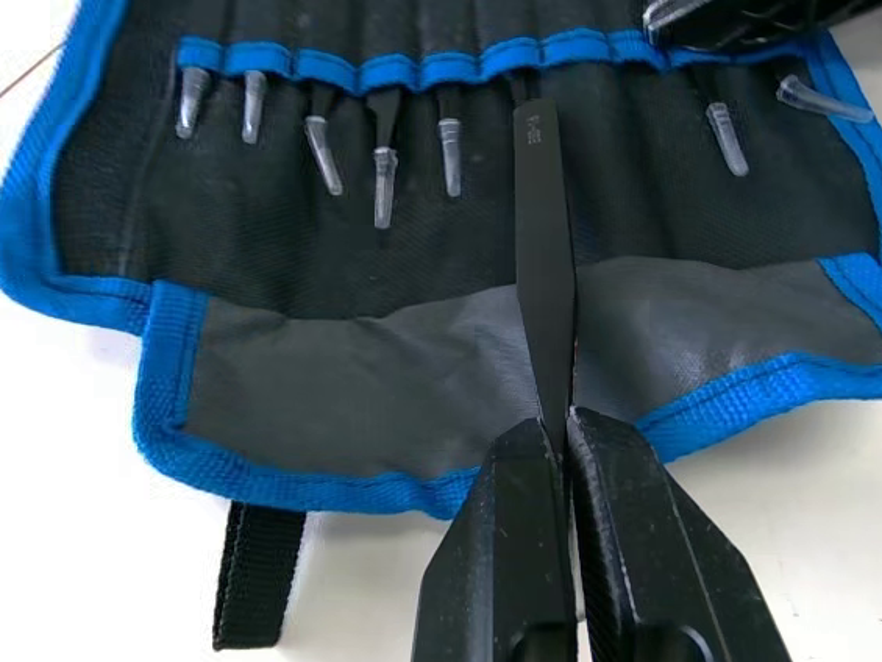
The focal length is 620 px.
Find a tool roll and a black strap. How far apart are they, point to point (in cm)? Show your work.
Tool roll: pixel (337, 363), depth ~ 13.8 cm
Black strap: pixel (261, 534), depth ~ 12.3 cm
Difference across the image ~ 3.7 cm
Depth difference = 13.8 - 12.3 = 1.5 cm
Total distance = sqrt(difference across the image**2 + depth difference**2) = sqrt(3.7**2 + 1.5**2) = 4.0 cm
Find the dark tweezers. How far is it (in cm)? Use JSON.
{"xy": [484, 592], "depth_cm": 6.0}
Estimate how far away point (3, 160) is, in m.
0.179
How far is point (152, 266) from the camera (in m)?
0.144
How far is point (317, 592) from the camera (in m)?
0.122
